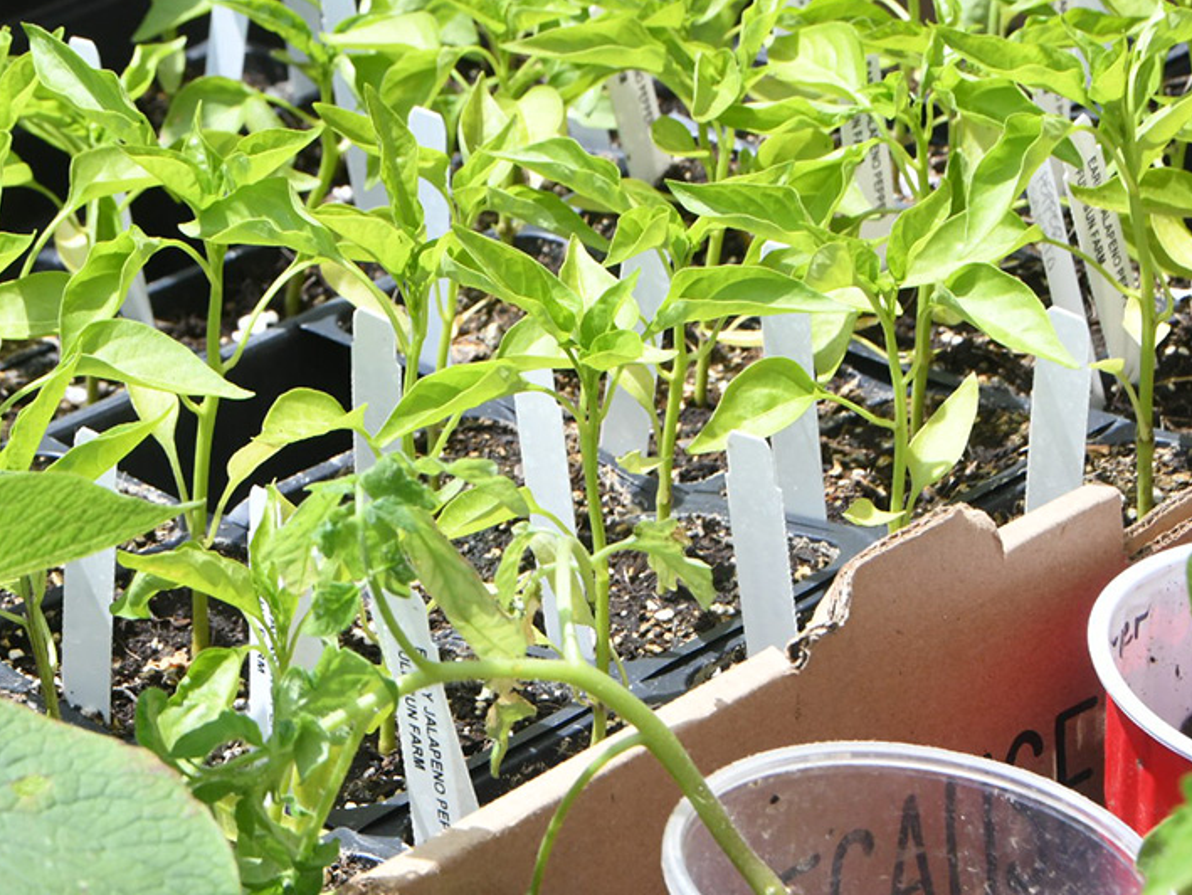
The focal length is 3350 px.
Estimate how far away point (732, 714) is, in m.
0.930
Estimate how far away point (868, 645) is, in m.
0.965
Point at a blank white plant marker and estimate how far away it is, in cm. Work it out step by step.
Pixel: (89, 619)
Edge pixels: (86, 712), (96, 433)
Span in the image = √((96 − 86)² + (712 − 433)²) = 279 px
Physical span ≈ 9.0 cm
Depth = focal length × physical span / span in the image = 3350 × 9.0 / 279 = 108.1 cm
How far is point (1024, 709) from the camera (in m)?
1.015
